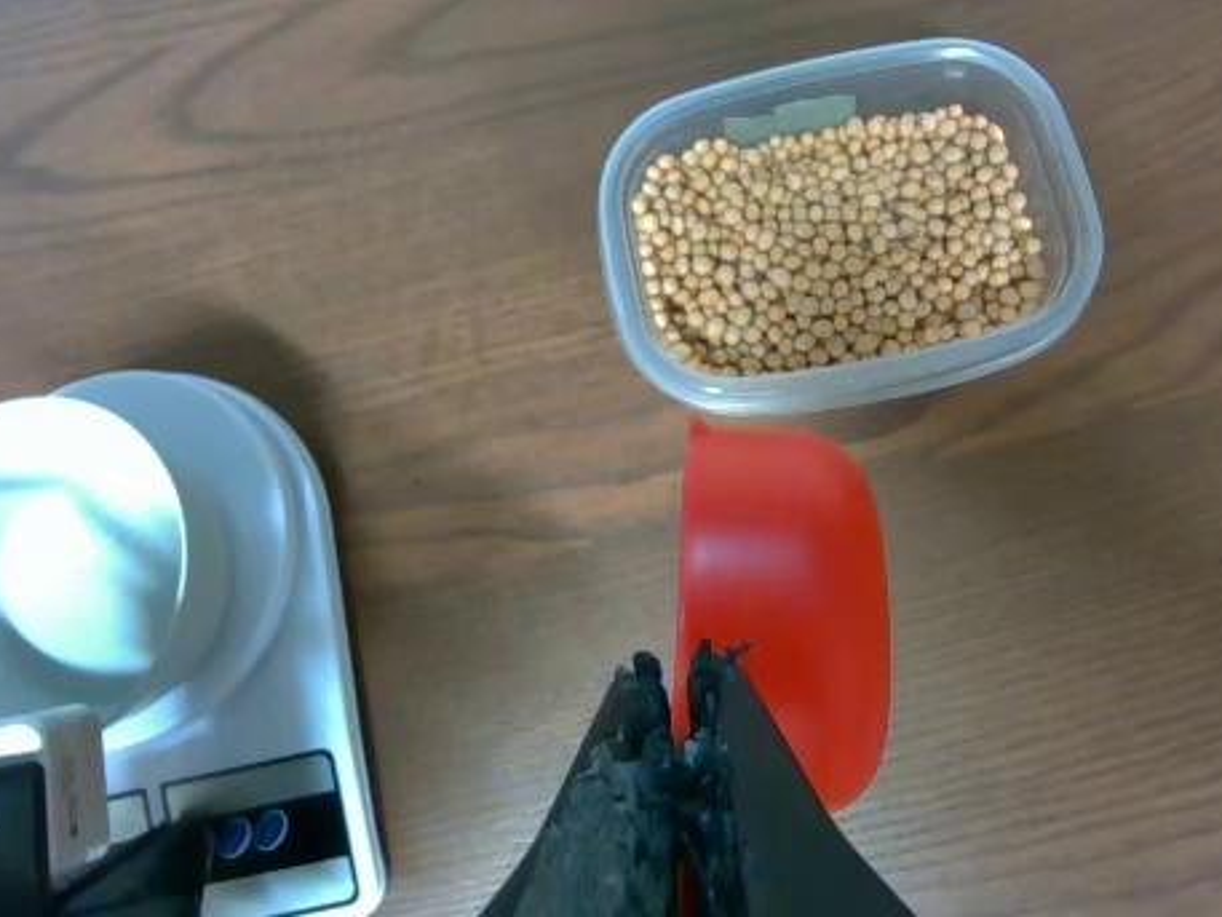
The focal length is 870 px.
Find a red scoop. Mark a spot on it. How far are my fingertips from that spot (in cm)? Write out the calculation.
Where the fingertips would meet: pixel (652, 750), depth ≈ 9.5 cm
Red scoop: pixel (784, 584), depth ≈ 10.8 cm
Ahead = object depth − fingertip depth = 10.8 − 9.5 = 1.3 cm
Right of the fingertips ≈ 1.6 cm
Down from the fingertips ≈ -1.6 cm
Total distance = √(ahead² + right² + down²) = √(1.3² + 1.6² + (-1.6)²) = 2.6 cm
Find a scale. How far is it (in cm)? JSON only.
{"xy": [303, 584], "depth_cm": 32.5}
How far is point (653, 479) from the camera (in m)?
0.346
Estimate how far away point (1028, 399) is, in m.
0.339
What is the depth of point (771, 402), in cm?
27.8
